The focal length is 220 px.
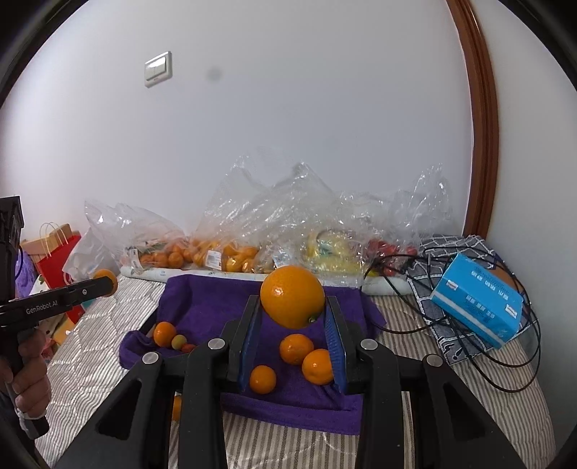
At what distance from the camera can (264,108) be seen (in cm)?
40.3

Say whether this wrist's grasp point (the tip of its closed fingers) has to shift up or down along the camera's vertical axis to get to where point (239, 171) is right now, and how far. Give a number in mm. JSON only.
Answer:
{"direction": "up", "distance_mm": 174}

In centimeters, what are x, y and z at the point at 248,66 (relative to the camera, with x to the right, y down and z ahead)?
(-9.6, -38.4, 35.8)

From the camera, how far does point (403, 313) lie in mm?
322

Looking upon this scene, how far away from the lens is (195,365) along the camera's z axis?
6.4cm

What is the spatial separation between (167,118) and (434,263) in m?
0.674

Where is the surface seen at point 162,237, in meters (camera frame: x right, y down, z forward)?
(-0.323, -0.019, 0.484)

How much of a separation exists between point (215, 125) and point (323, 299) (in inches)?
18.52

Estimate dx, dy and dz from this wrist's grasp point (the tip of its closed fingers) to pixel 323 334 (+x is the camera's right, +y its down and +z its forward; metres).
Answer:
(0.043, 0.092, 0.172)

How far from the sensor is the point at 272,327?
12.66 inches

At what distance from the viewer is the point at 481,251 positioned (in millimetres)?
378

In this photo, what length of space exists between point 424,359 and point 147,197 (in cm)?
67.0

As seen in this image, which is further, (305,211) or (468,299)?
(305,211)

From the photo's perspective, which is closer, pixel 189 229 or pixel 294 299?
pixel 294 299

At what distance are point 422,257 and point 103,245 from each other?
2.738ft

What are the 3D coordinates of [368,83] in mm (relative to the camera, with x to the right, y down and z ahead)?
(159, -339, 356)

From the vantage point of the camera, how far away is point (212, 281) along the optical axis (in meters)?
0.390

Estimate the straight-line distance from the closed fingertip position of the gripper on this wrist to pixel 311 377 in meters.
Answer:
0.146

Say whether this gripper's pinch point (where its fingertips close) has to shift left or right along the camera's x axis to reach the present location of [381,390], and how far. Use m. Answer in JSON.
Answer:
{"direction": "right", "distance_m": 0.026}

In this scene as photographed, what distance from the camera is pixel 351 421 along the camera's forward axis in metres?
0.164

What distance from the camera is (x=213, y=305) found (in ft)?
1.217

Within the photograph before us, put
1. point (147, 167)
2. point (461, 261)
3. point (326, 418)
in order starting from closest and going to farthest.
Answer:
point (326, 418) < point (461, 261) < point (147, 167)

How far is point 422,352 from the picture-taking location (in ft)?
0.817

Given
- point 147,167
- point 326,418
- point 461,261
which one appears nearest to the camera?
point 326,418

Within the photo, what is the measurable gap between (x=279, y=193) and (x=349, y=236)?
171 millimetres

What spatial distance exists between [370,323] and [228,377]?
0.930 ft

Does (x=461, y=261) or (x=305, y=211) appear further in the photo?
(x=305, y=211)
